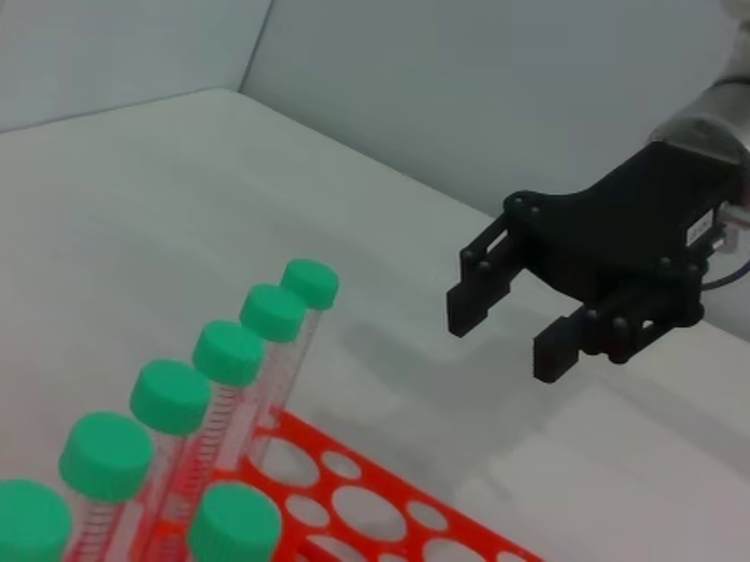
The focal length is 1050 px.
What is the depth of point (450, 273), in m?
0.780
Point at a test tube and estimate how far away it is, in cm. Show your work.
Position in the image: (106, 459)
Edges: (59, 473), (128, 501)
Apparent size = sqrt((128 - 59)^2 + (501 - 473)^2) = 74 px
True size ≈ 1.9 cm
Depth = focal length * true size / apparent size = 1050 * 1.9 / 74 = 27.0 cm
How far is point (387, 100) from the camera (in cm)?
97.0
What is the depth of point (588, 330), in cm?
42.9
